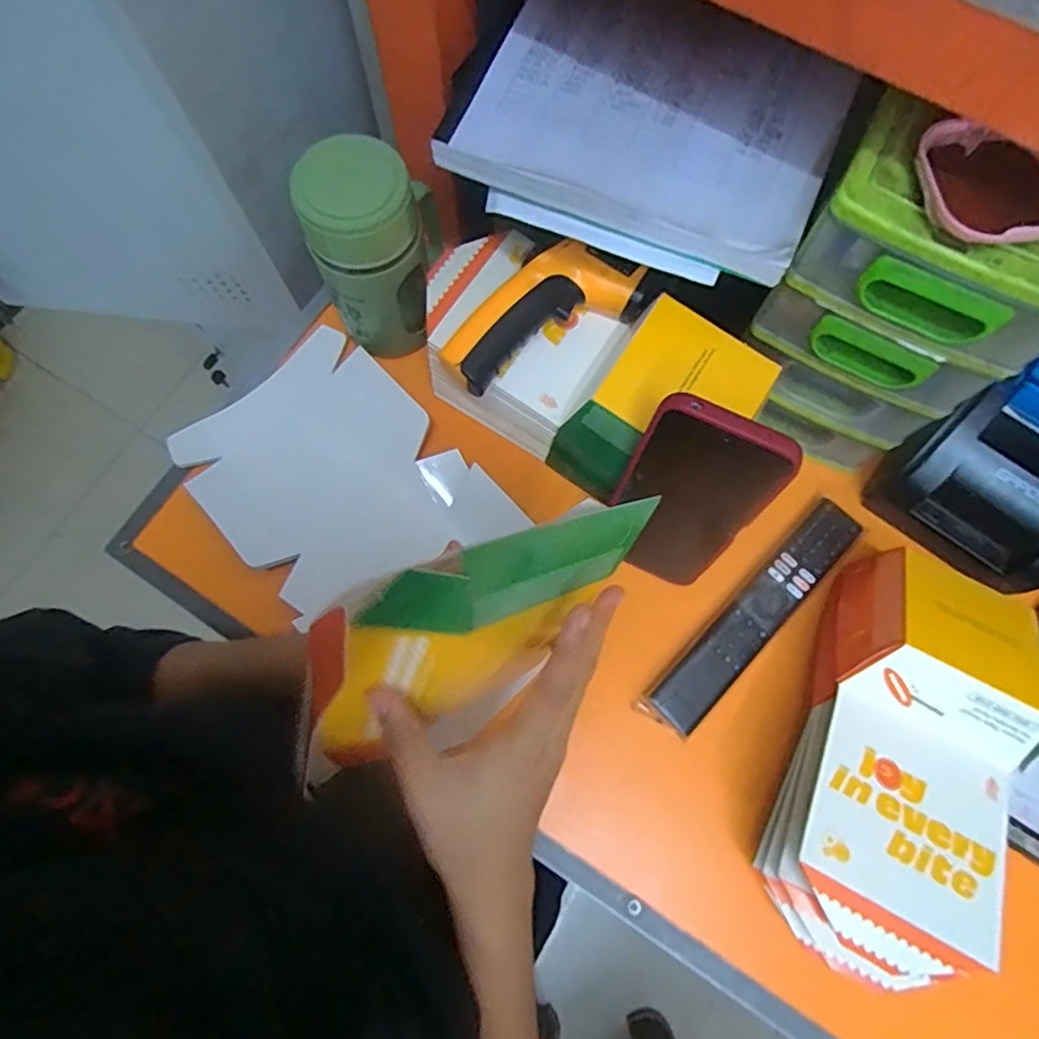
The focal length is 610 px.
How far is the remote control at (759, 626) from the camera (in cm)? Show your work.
Edges: (845, 513), (660, 721)
Actual size across the line of sight ≈ 20.6 cm
Apparent size = sqrt((845 - 660)^2 + (721 - 513)^2) = 278 px
Depth = focal length * actual size / apparent size = 610 * 20.6 / 278 = 45.2 cm
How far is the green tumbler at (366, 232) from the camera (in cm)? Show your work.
Edges: (323, 139), (421, 347)
Actual size across the line of sight ≈ 16.7 cm
Apparent size = sqrt((421 - 323)^2 + (347 - 139)^2) = 230 px
Depth = focal length * actual size / apparent size = 610 * 16.7 / 230 = 44.3 cm
